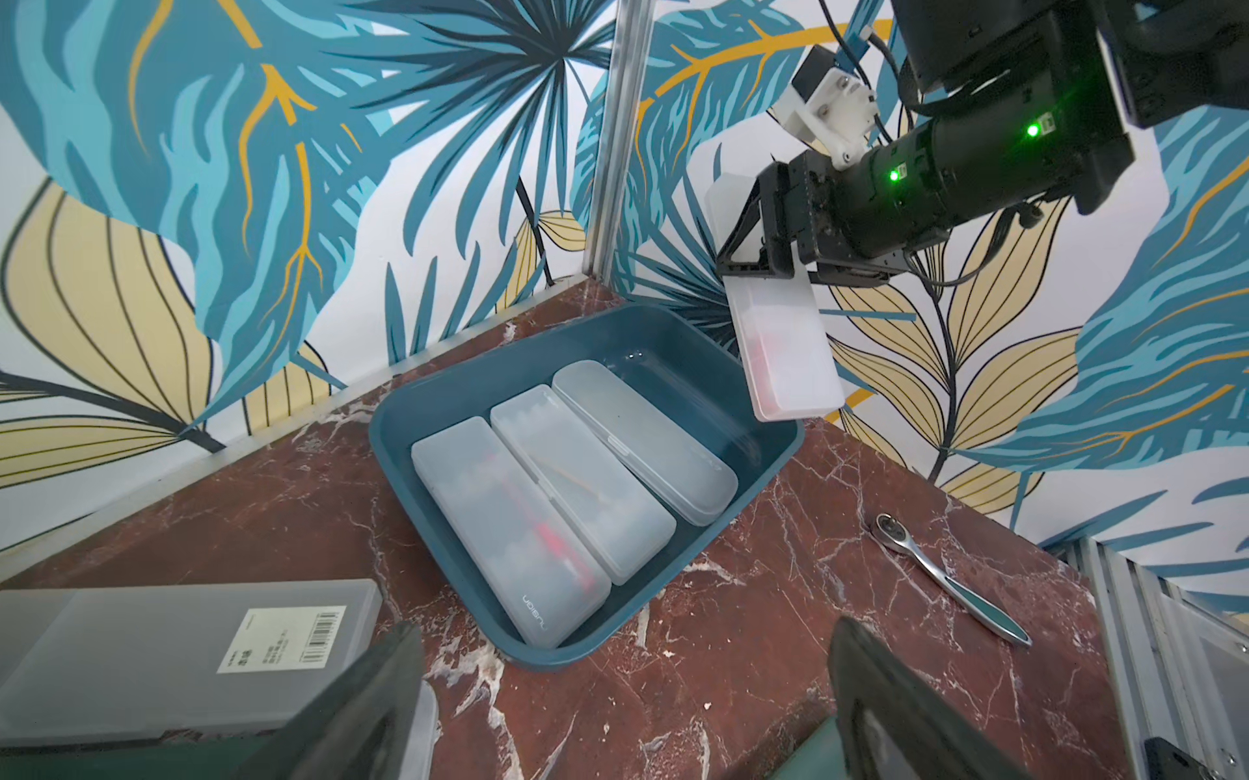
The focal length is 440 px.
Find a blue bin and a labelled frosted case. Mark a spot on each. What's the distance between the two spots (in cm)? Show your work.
Blue bin: pixel (639, 339), depth ≈ 55.8 cm
Labelled frosted case: pixel (613, 513), depth ≈ 37.4 cm
Gap in the image plane ≈ 16.0 cm
Depth gap = 55.8 - 37.4 = 18.4 cm
Distance = sqrt(gap in the image plane^2 + depth gap^2) = sqrt(16.0^2 + 18.4^2) = 24.4 cm
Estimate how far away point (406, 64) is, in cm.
37.9
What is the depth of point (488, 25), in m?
0.421
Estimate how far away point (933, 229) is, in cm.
24.6
